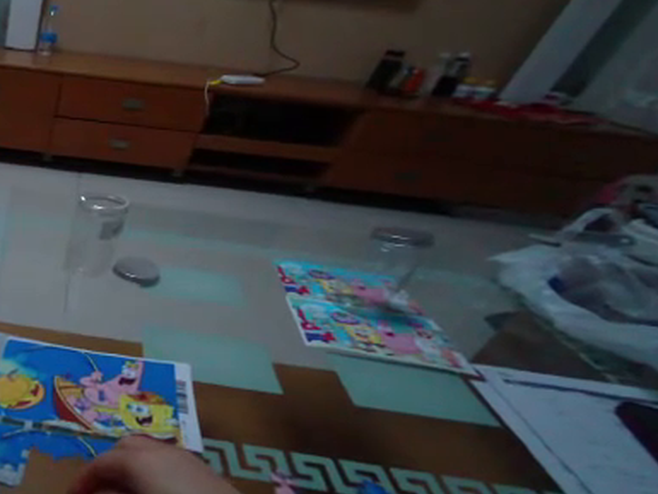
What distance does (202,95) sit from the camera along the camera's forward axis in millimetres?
1653

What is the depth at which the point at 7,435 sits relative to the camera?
0.338 m

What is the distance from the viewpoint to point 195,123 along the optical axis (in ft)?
5.615

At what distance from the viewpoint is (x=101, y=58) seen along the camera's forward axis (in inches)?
68.42

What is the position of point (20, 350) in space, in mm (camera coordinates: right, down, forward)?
(-236, 123, 410)

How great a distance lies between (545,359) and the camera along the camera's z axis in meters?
0.828

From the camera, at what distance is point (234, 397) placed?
0.784 m

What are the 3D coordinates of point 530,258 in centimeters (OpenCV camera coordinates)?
(22.5, 1.5, 90.9)

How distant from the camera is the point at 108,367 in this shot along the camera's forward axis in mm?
443

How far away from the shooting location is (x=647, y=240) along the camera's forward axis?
2.705ft

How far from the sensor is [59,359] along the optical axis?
42.3cm
